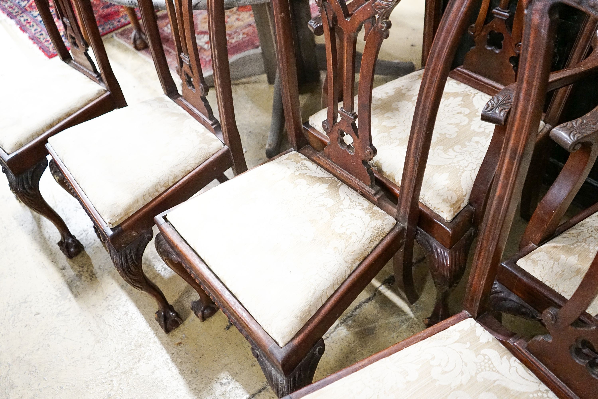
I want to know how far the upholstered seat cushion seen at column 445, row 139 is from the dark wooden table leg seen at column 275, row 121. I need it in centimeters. 106.7 centimeters
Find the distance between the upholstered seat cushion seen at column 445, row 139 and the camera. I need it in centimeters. 160.6 centimeters
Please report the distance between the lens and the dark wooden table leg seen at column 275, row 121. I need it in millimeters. 2533 millimeters
